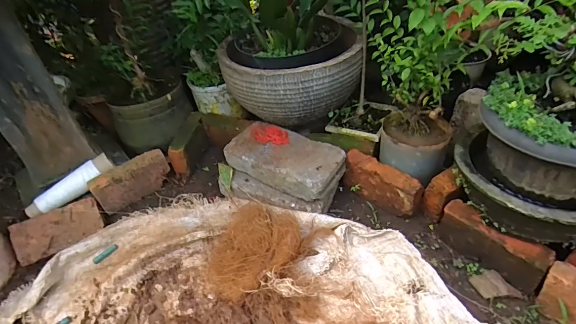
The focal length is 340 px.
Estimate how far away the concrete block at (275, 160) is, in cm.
85.0
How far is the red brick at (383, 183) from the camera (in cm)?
81.6
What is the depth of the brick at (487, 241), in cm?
66.5
